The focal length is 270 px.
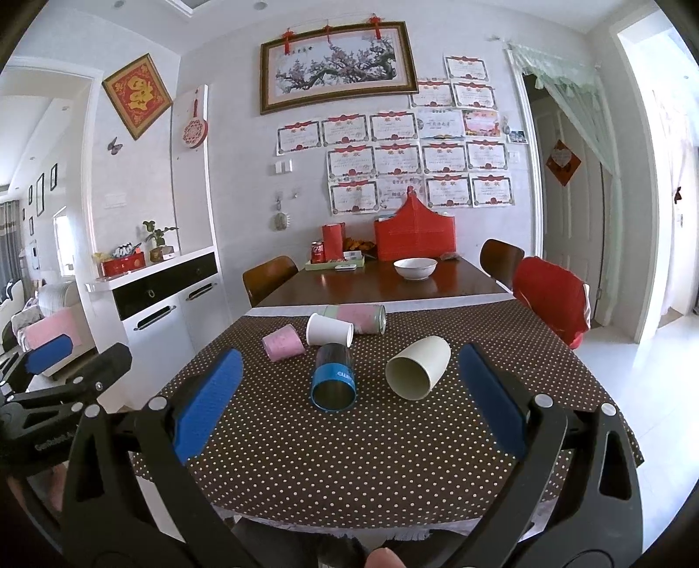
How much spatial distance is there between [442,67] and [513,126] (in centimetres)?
57.6

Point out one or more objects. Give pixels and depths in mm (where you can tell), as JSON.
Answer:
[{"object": "white cup", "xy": [328, 330], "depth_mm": 558}, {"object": "cream cup", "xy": [417, 368]}, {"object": "pink-and-green tumbler", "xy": [356, 317], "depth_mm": 603}, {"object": "white bowl", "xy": [413, 267]}, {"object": "pink cup", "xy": [283, 342], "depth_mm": 522}, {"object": "white sideboard", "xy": [162, 301], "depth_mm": 1167}]

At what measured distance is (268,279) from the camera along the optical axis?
3.925 ft

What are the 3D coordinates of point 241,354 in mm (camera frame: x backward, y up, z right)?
(-568, -196, -254)

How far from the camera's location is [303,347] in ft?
1.94

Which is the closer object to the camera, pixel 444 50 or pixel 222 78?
pixel 444 50

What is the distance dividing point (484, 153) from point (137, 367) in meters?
2.22

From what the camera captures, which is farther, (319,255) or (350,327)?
(319,255)

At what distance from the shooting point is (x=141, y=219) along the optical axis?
52.43 inches

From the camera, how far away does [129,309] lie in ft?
3.05

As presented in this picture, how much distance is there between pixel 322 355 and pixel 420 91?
1.57 m

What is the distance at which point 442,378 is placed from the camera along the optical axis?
426mm

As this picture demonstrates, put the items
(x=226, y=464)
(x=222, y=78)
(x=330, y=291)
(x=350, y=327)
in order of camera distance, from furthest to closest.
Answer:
(x=222, y=78) > (x=330, y=291) > (x=350, y=327) > (x=226, y=464)

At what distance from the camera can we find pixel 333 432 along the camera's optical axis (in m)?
0.33

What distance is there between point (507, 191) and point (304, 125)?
130.6 cm

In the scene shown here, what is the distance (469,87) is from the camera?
4.147 feet

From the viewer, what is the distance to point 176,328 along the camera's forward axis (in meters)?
1.26

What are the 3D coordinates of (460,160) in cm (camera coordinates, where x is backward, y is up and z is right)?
(-139.7, 64.3, 64.2)
